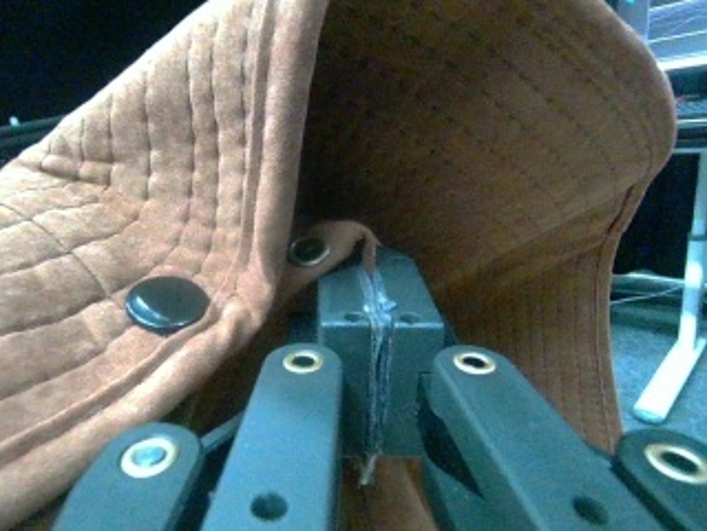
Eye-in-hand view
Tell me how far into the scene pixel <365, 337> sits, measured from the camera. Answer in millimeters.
It's roughly 87 mm from the lens.
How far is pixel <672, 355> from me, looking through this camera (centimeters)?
152.0 cm.
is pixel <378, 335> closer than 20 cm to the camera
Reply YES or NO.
YES
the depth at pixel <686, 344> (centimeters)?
The depth is 153.1 cm.
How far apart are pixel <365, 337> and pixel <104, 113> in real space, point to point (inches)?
Just about 3.8 in.
